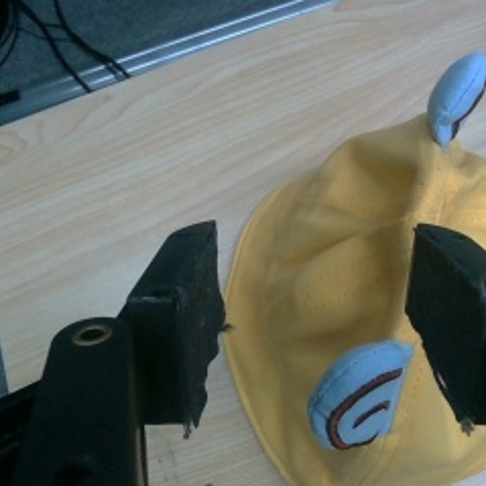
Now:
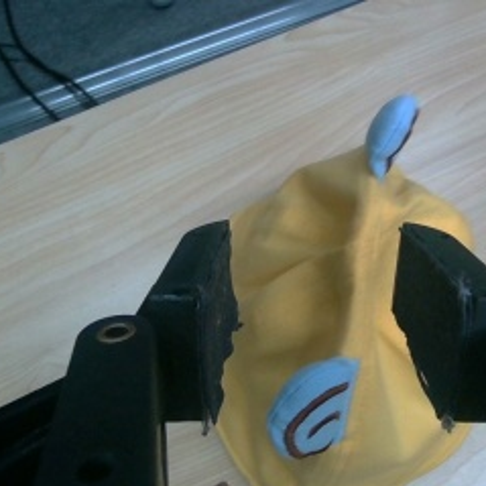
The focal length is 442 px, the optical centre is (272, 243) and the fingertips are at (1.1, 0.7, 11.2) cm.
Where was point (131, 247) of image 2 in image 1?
[165, 220]
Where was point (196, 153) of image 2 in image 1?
[237, 125]
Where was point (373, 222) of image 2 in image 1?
[436, 192]
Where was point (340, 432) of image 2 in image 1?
[387, 423]
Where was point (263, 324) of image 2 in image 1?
[304, 303]
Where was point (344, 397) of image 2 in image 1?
[395, 385]
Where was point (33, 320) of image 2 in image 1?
[66, 289]
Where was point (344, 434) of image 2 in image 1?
[391, 426]
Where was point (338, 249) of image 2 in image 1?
[393, 222]
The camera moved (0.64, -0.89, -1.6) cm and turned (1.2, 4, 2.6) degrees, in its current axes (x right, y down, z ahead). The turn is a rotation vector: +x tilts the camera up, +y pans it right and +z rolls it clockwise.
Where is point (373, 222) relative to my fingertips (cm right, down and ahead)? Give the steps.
Match in image 1: (436, 192)
Lens distortion: small
Corrected for the turn = (436, 192) rotated by (-1.2, -4, -2.6) degrees = (399, 196)
Shift in x = 399 - 373 = 26 px
Pixels from centre = 399 - 272 = 127 px
Depth = (focal length · move right - pixels from centre · move ahead) / shift = (442 · 0.64 - 127 · (-1.6)) / 26 = (282.88 - (-203.2)) / 26 = 486.08 / 26 = 18.7 cm
Right of the camera = (x - centre x) · depth / focal length = (373 - 272) · 18.7 / 442 = 4.3 cm
Down from the camera = (y - centre y) · depth / focal length = (222 - 243) · 18.7 / 442 = -0.9 cm
Offset = (right, down, depth) - fingertips = (4.3, -0.9, 18.7) - (1.1, 0.7, 11.2) = (3.2, -1.6, 7.5) cm
Between the fingers? no
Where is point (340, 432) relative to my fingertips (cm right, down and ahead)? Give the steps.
Match in image 1: (387, 423)
Lens distortion: small
Corrected for the turn = (387, 423) rotated by (-1.2, -4, -2.6) degrees = (364, 426)
Shift in x = 364 - 340 = 24 px
Pixels from centre = 364 - 272 = 92 px
Depth = (focal length · move right - pixels from centre · move ahead) / shift = (442 · 0.64 - 92 · (-1.6)) / 24 = (282.88 - (-147.2)) / 24 = 430.08 / 24 = 17.9 cm
Right of the camera = (x - centre x) · depth / focal length = (340 - 272) · 17.9 / 442 = 2.8 cm
Down from the camera = (y - centre y) · depth / focal length = (432 - 243) · 17.9 / 442 = 7.7 cm
Offset = (right, down, depth) - fingertips = (2.8, 7.7, 17.9) - (1.1, 0.7, 11.2) = (1.7, 7.0, 6.7) cm
Between the fingers? no
